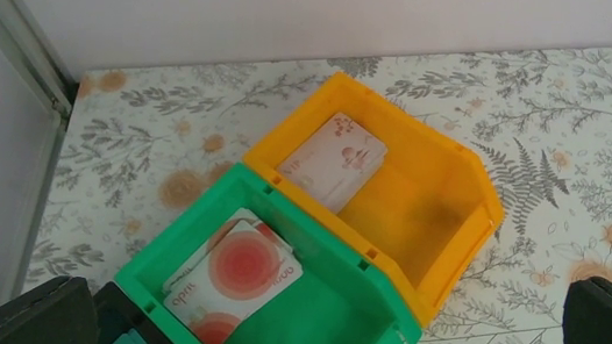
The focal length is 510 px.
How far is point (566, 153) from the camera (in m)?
0.48
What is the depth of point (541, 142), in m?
0.49
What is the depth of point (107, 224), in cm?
44.3
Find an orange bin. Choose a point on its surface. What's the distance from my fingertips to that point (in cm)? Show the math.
Where the fingertips would meet: pixel (330, 303), depth ≈ 9.5 cm
Orange bin: pixel (422, 215), depth ≈ 44.4 cm
Ahead = object depth − fingertip depth = 44.4 − 9.5 = 34.9 cm
Right of the fingertips ≈ 8.8 cm
Down from the fingertips ≈ 4.8 cm
Total distance = √(ahead² + right² + down²) = √(34.9² + 8.8² + 4.8²) = 36.3 cm
